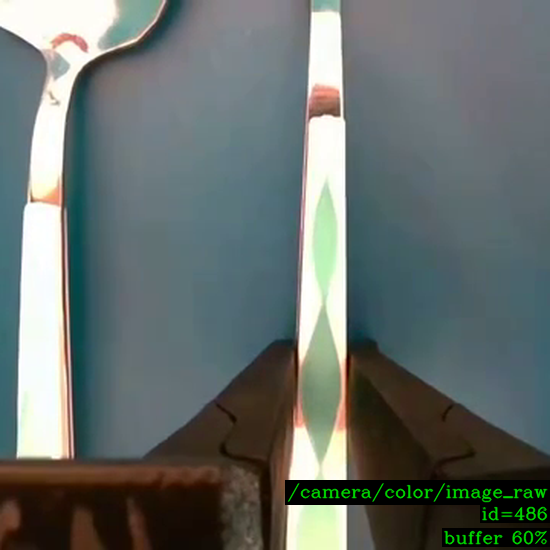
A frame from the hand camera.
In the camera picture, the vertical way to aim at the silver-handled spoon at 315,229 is up.
